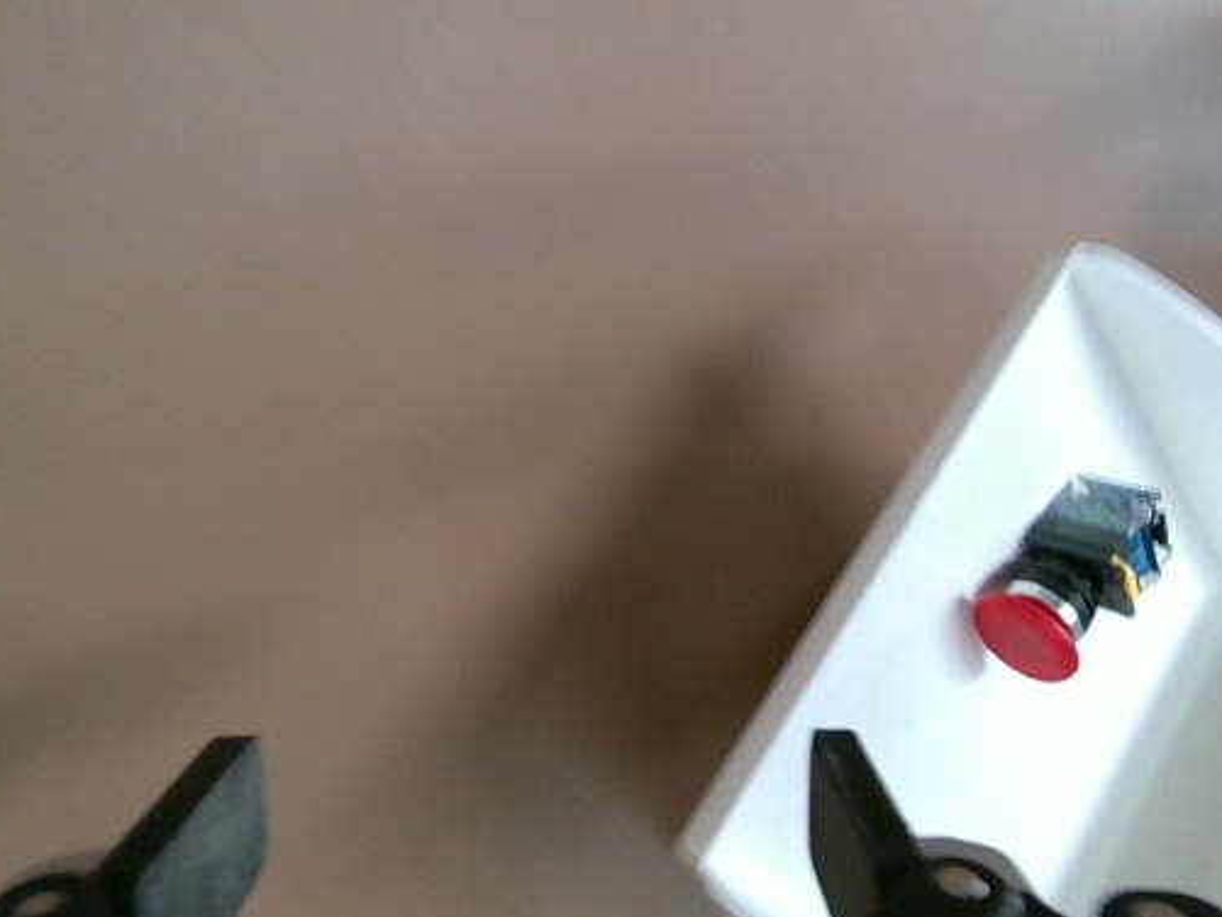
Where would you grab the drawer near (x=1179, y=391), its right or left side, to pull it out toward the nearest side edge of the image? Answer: right
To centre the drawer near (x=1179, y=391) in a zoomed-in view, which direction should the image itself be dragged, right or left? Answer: left
